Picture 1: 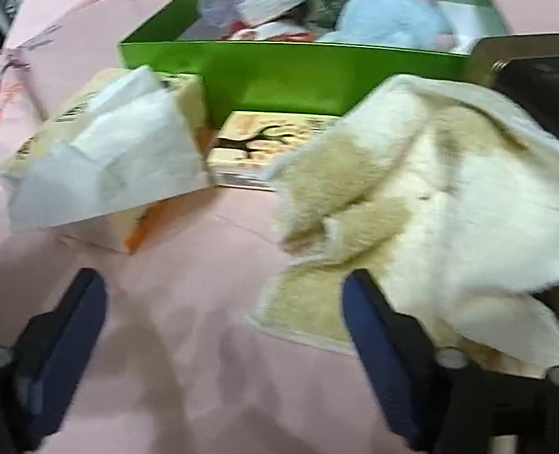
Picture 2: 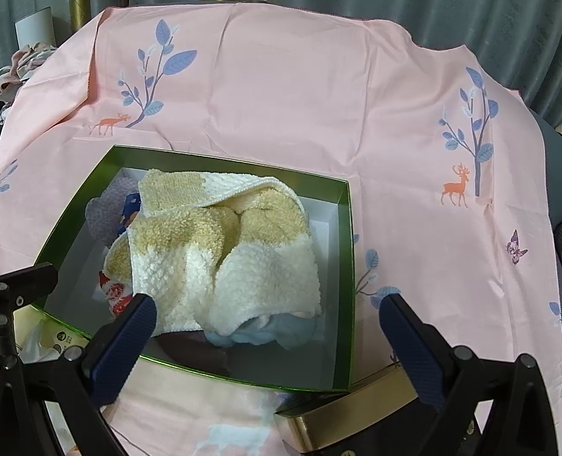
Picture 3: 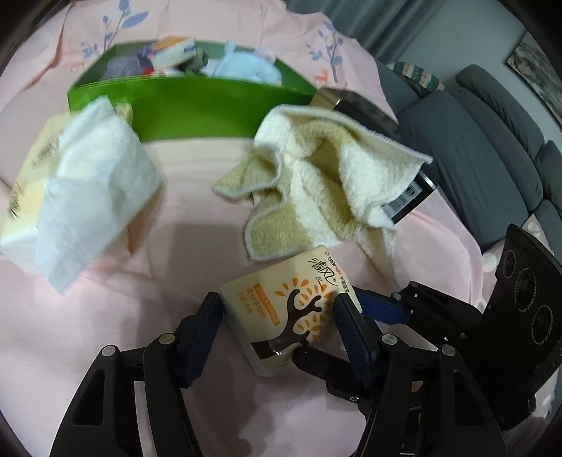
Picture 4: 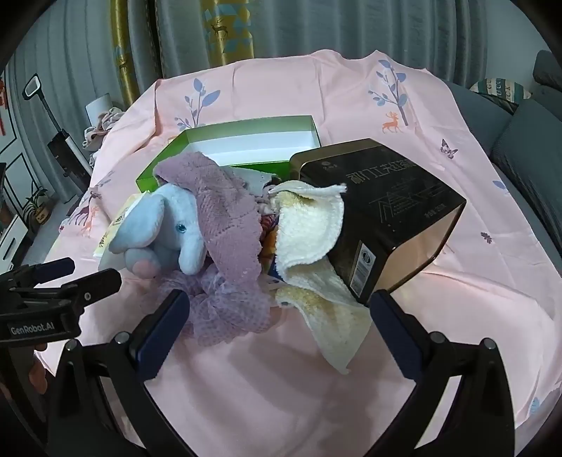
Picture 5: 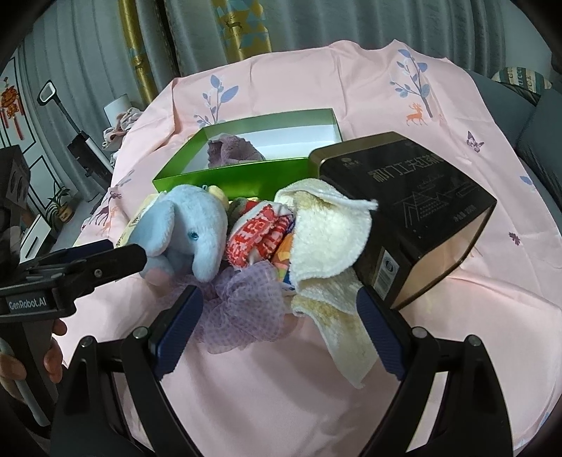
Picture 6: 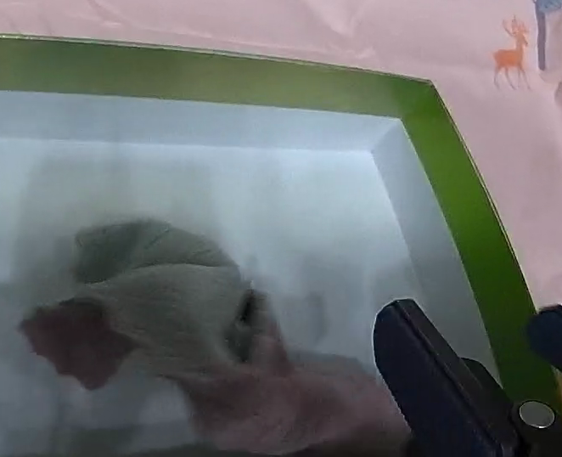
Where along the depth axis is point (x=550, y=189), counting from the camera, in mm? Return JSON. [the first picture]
{"estimate_mm": 118}
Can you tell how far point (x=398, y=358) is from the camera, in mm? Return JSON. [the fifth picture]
{"estimate_mm": 60}
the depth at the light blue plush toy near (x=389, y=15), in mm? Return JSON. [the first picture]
{"estimate_mm": 241}
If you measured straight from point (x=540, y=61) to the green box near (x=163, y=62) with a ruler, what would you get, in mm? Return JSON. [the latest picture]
{"estimate_mm": 430}
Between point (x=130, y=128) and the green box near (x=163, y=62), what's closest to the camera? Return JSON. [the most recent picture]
{"estimate": "green box near (x=163, y=62)"}
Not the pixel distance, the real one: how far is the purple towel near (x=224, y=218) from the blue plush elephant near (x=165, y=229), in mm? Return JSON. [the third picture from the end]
{"estimate_mm": 56}
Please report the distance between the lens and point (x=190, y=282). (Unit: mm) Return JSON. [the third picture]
{"estimate_mm": 126}
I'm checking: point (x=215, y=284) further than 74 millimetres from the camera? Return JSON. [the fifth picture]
{"estimate": true}
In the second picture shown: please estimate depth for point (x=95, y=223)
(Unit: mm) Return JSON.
{"estimate_mm": 213}
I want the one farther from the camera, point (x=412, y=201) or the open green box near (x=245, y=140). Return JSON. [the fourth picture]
{"estimate": "open green box near (x=245, y=140)"}
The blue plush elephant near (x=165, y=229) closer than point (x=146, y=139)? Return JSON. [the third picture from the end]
{"estimate": true}
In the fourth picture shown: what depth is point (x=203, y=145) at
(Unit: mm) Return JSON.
{"estimate_mm": 423}
